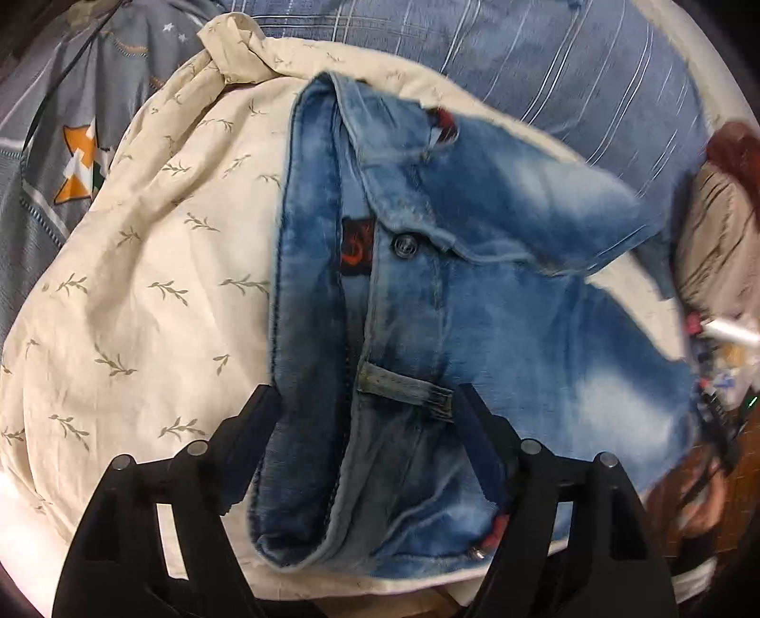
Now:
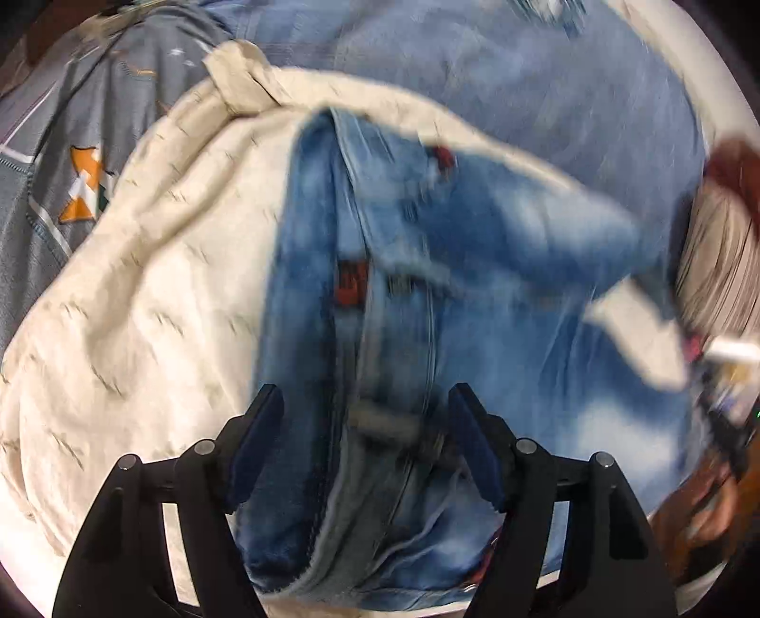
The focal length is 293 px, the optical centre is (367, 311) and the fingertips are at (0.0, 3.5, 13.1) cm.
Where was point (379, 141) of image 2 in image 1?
[380, 106]
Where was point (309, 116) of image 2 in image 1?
[308, 83]
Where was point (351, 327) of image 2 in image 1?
[357, 288]
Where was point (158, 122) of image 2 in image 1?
[152, 97]
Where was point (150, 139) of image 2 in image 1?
[145, 112]
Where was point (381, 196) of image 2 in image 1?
[383, 160]
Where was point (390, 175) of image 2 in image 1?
[392, 140]
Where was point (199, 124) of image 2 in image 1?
[195, 95]
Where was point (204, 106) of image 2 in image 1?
[199, 77]
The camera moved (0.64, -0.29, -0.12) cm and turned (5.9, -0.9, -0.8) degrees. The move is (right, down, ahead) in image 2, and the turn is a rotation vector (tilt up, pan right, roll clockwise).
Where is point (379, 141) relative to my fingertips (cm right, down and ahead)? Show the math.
In image 1: (380, 106)
Lens distortion: too large to triangulate
Depth by eye ≈ 20.0 cm
Right of the camera ≈ 0.9 cm
Down from the camera ≈ -13.2 cm
Offset = (right, down, depth) - fingertips = (0.9, -13.2, 20.0) - (0.0, 3.5, 13.1) = (0.9, -16.7, 6.9) cm
Would the fingertips close on that exact spot? no
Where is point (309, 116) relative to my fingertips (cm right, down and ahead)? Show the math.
In image 1: (308, 83)
Lens distortion: too large to triangulate
Depth by eye ≈ 22.9 cm
Right of the camera ≈ -5.4 cm
Down from the camera ≈ -18.5 cm
Offset = (right, down, depth) - fingertips = (-5.4, -18.5, 22.9) - (0.0, 3.5, 13.1) = (-5.4, -22.0, 9.8) cm
Would the fingertips close on that exact spot? no
